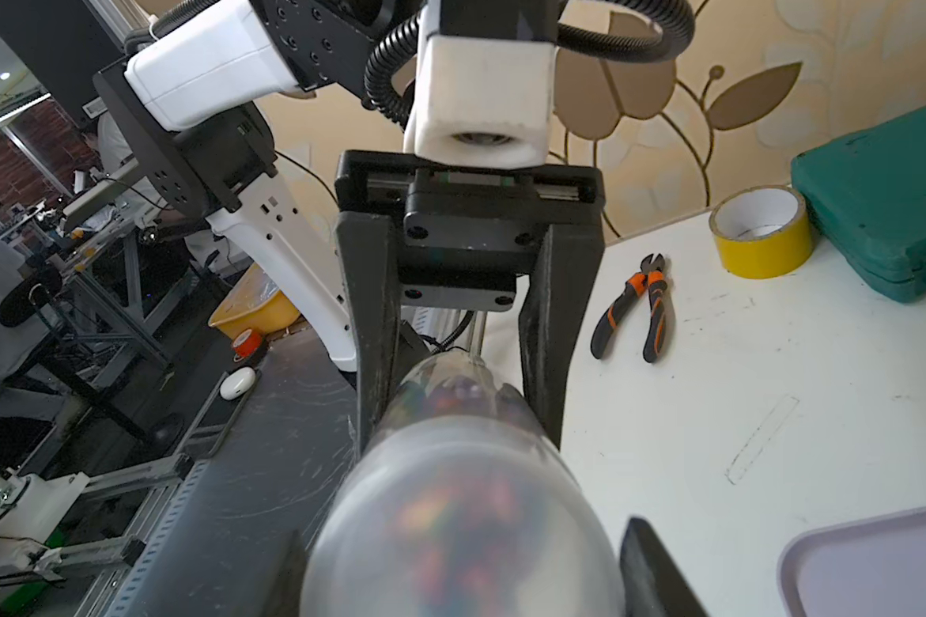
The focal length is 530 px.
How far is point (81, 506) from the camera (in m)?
0.968
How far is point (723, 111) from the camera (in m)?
0.658
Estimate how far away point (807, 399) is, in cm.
42.5
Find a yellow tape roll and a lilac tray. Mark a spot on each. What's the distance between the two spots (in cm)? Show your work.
Yellow tape roll: pixel (755, 211), depth ≈ 56.9 cm
Lilac tray: pixel (860, 587), depth ≈ 32.6 cm
Difference across the image ≈ 24.8 cm
Depth difference = 56.9 − 32.6 = 24.3 cm
Distance = √(difference across the image² + depth difference²) = √(24.8² + 24.3²) = 34.7 cm
